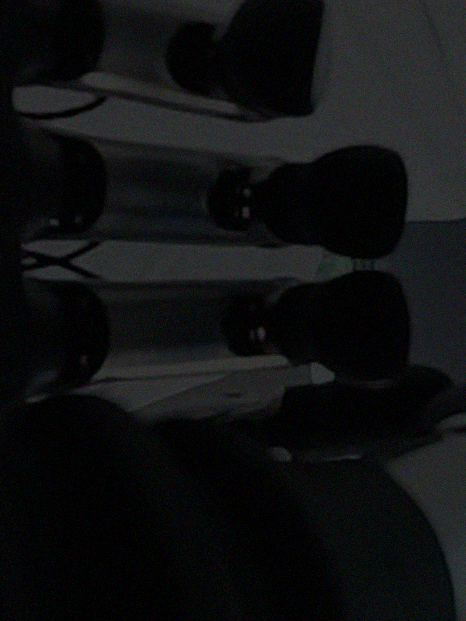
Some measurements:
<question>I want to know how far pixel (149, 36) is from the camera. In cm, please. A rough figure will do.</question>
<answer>12 cm</answer>
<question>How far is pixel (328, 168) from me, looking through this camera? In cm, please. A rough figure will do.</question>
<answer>13 cm</answer>
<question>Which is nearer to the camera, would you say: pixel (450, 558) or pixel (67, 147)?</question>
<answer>Pixel (450, 558)</answer>
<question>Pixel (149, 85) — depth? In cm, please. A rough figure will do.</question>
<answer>13 cm</answer>
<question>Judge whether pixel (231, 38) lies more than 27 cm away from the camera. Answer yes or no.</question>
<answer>No</answer>
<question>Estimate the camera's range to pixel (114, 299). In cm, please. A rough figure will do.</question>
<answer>13 cm</answer>
